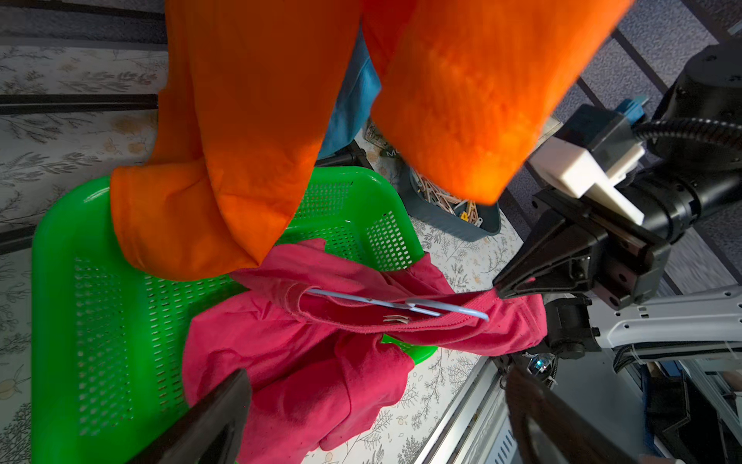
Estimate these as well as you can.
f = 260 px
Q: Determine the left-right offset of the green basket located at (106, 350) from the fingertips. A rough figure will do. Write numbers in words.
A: Twenty-three centimetres left
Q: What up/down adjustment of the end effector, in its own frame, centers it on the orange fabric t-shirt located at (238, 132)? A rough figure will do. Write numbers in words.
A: Six centimetres up
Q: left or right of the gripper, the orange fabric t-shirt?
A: Left
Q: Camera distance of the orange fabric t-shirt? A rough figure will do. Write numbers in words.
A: Seventeen centimetres
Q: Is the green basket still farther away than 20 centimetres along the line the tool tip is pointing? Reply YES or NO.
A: NO
